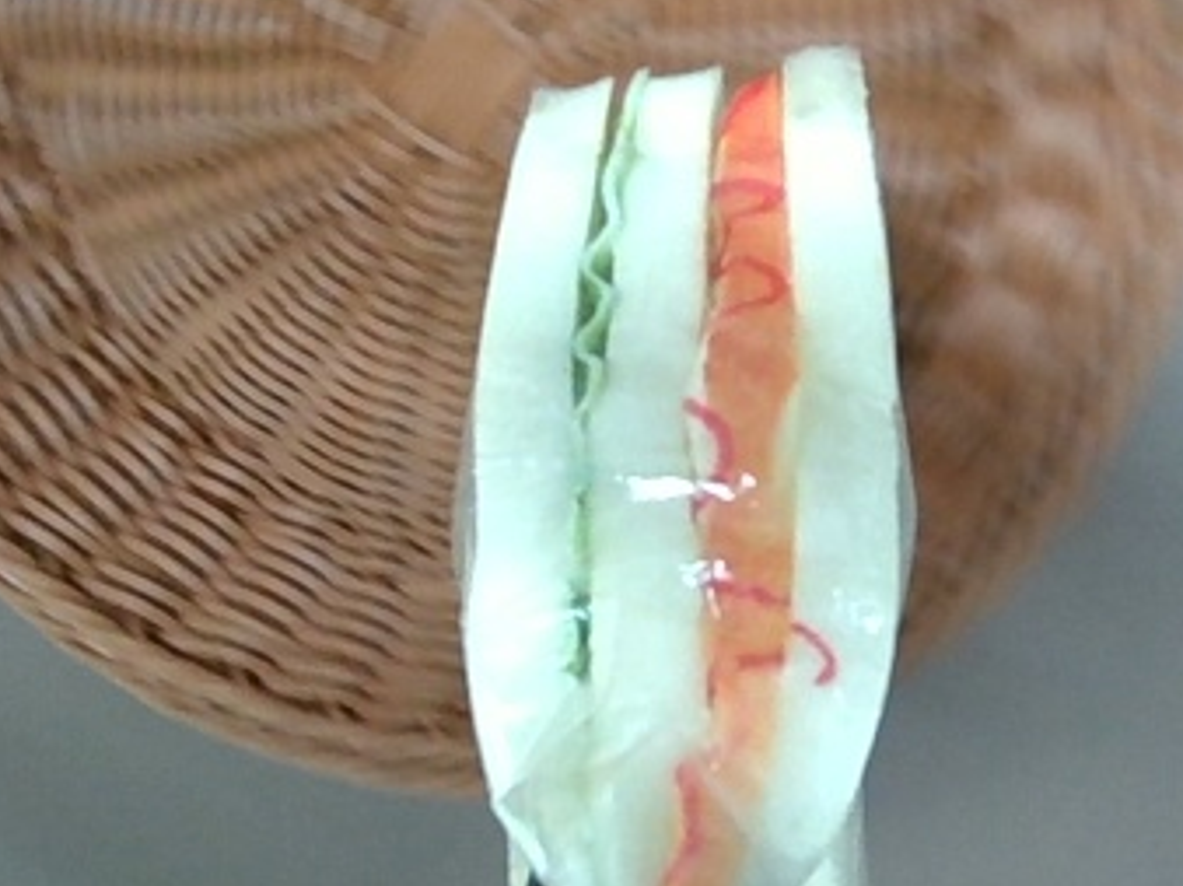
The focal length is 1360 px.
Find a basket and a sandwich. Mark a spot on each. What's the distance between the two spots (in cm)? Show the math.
Basket: pixel (271, 134), depth ≈ 30.0 cm
Sandwich: pixel (684, 628), depth ≈ 14.3 cm
Gap in the image plane ≈ 13.6 cm
Depth gap = 30.0 - 14.3 = 15.7 cm
Distance = sqrt(gap in the image plane^2 + depth gap^2) = sqrt(13.6^2 + 15.7^2) = 20.8 cm
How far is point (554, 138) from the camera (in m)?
0.18
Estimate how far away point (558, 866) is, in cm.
13.5
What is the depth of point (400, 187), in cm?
29.9
